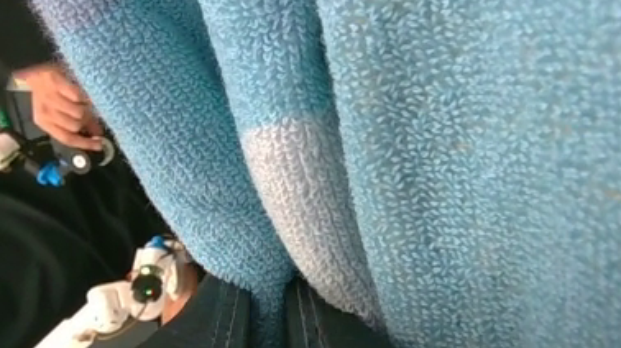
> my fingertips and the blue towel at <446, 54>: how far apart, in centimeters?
The blue towel at <446, 54> is 8.0 cm away.
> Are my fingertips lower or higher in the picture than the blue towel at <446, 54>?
In the picture, the fingertips appear lower than the blue towel at <446, 54>.
